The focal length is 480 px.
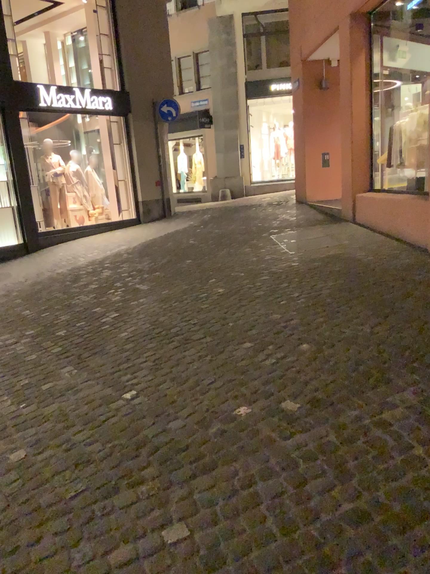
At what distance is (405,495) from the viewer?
71.8 inches

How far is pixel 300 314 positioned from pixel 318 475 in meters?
1.98

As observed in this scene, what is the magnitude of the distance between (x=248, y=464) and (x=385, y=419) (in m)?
0.71

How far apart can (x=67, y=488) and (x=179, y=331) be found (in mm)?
1903

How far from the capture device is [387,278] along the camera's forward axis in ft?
14.6

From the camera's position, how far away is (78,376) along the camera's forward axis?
135 inches

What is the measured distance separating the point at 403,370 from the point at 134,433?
1.56 metres

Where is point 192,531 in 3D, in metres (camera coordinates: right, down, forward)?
(-0.08, 0.96, 1.83)

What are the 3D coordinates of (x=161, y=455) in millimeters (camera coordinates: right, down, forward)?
(-260, 859, 2346)

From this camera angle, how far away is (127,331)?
13.7 feet

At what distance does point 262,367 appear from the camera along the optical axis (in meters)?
3.09

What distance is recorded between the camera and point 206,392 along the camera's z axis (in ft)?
9.53

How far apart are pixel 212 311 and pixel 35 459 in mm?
2158

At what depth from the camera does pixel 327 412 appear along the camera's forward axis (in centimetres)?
245

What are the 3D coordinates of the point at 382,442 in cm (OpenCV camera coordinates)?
(76, 73, 215)

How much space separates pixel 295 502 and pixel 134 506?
678 millimetres

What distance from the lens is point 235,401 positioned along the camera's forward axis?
2.74m

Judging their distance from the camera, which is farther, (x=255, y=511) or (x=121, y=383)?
(x=121, y=383)

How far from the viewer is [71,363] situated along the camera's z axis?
3.68 m
